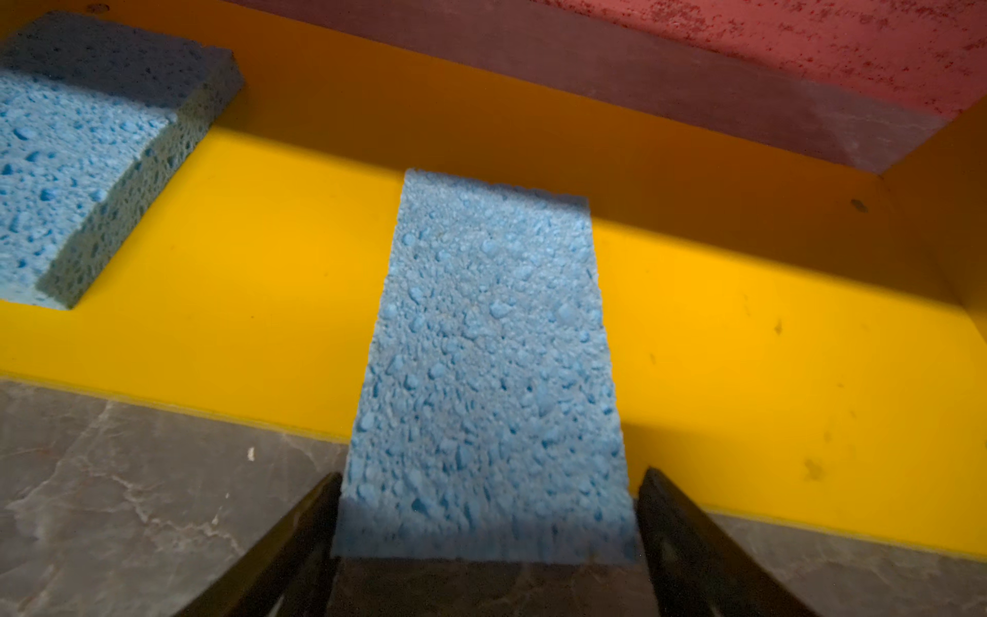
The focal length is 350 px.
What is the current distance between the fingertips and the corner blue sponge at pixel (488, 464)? 1.1cm.
